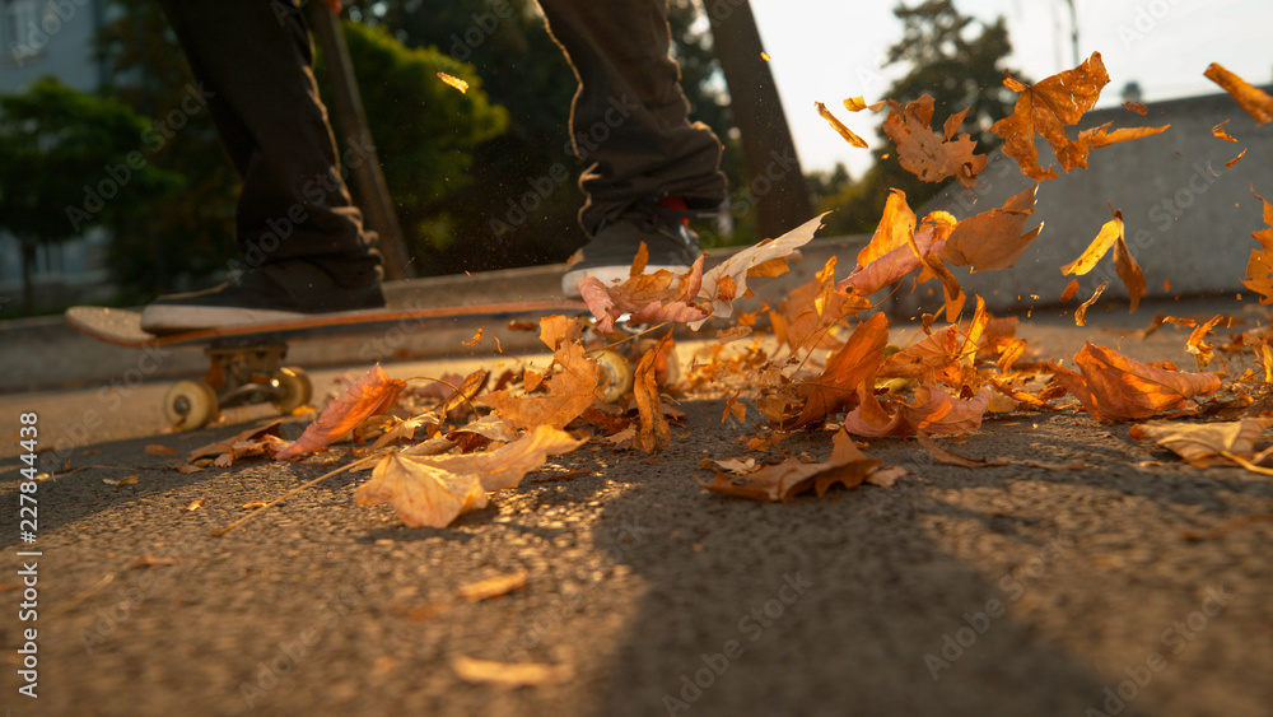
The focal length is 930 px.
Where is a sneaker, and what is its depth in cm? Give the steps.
Pixel: (261, 299)
Edges: (141, 315), (378, 284)
Apparent size = sqrt((378 - 141)**2 + (315 - 284)**2) = 239 px
True size ~ 28.7 cm
Distance = focal length * true size / apparent size = 930 * 28.7 / 239 = 111.7 cm
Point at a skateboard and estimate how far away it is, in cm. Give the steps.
Pixel: (267, 350)
Edges: (80, 331), (623, 354)
Apparent size = sqrt((623 - 80)**2 + (354 - 331)**2) = 543 px
True size ~ 67.4 cm
Distance = focal length * true size / apparent size = 930 * 67.4 / 543 = 115.4 cm
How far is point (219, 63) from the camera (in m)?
1.087
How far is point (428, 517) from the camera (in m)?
0.564
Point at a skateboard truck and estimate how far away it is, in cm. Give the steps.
Pixel: (238, 383)
Edges: (164, 404), (303, 371)
Apparent size = sqrt((303 - 164)**2 + (404 - 371)**2) = 143 px
True size ~ 18.0 cm
Distance = focal length * true size / apparent size = 930 * 18.0 / 143 = 117.1 cm
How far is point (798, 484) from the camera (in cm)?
55.0
